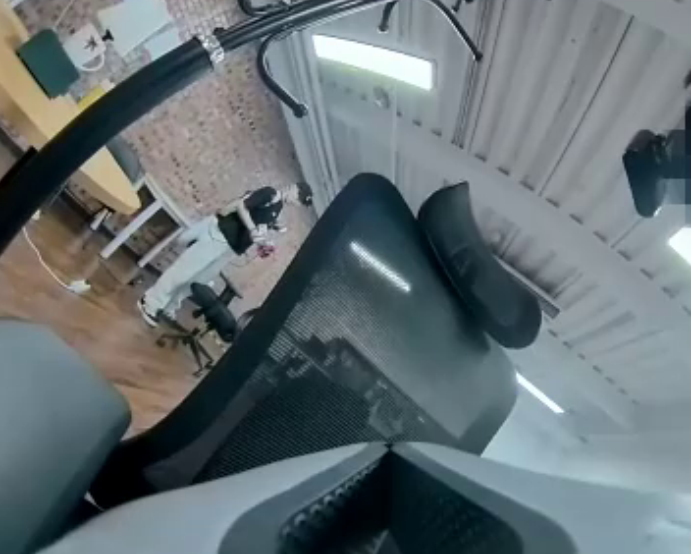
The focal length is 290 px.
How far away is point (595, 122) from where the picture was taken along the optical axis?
1373mm

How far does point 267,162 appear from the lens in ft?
11.398

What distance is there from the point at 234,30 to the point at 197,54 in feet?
0.211

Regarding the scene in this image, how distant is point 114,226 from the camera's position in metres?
2.425

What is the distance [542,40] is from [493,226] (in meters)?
1.735

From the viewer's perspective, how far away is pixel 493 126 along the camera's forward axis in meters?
2.016

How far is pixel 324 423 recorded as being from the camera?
0.325m

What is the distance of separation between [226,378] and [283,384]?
0.199 ft

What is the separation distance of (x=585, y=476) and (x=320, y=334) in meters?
4.733

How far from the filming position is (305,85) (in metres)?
2.733

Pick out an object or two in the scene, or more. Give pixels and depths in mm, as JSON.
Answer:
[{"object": "backrest", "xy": [352, 313], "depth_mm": 366}]

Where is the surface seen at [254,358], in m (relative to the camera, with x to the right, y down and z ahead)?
(-0.096, 0.084, 0.300)

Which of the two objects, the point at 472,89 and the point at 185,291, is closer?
the point at 472,89

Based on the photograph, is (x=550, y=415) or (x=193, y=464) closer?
(x=193, y=464)

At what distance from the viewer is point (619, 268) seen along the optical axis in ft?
5.701

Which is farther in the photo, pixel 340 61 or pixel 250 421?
pixel 340 61

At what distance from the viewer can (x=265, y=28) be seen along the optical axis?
31.9 centimetres

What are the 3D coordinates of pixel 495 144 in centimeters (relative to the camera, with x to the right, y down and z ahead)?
(119.2, -109.4, 211.2)
